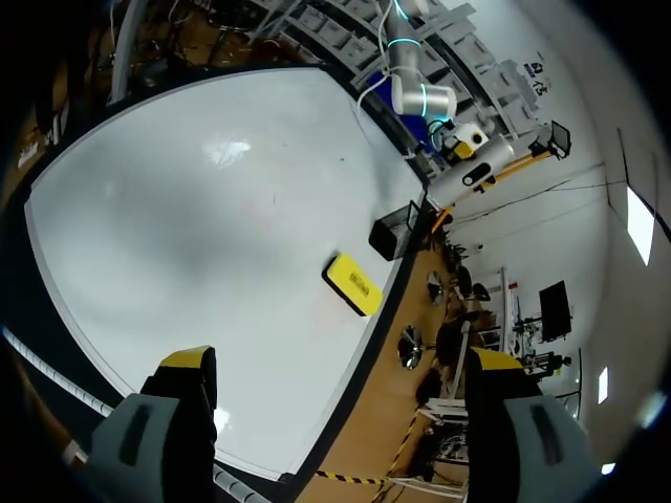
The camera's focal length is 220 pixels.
The image puts the point at [276, 134] at a depth of 361 mm.
The eraser at [353, 283] has a depth from the camera of 345 mm.
Measured in 3D, the distance from the black holder at [394, 232] to the eraser at [353, 283] is 143 mm.
For the point at [332, 369] versus the black holder at [394, 232], closer to the camera is the point at [332, 369].
From the camera's viewpoint, the farther of the point at [457, 237] and the point at [503, 111] is the point at [457, 237].
